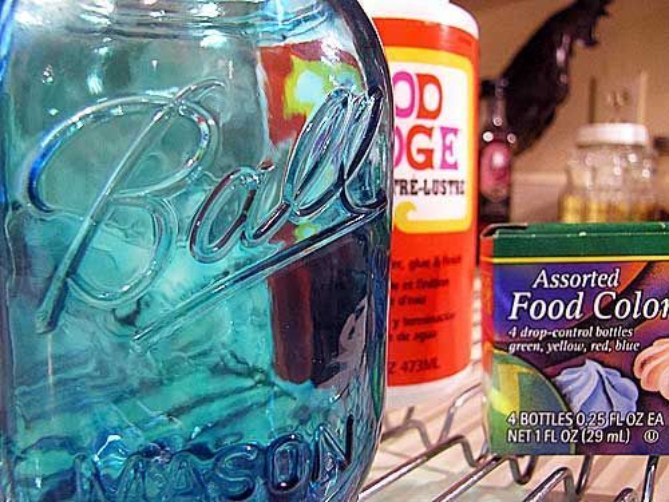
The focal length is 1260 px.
the orange bottle label at [431, 198] z distance from camera = 376 millimetres
the small glass jar with lid at [610, 176] z distance from camera = 798 millimetres
the embossed ball logo at [244, 184] z distance from camera = 302 millimetres
